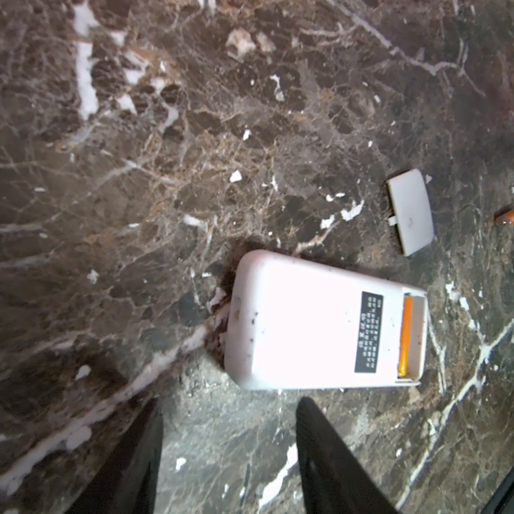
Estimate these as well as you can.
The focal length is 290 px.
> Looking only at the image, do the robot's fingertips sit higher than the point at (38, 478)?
Yes
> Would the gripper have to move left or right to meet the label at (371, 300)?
Right
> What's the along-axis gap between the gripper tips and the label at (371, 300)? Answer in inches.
2.3 in
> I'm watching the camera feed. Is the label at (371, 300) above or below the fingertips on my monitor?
Above
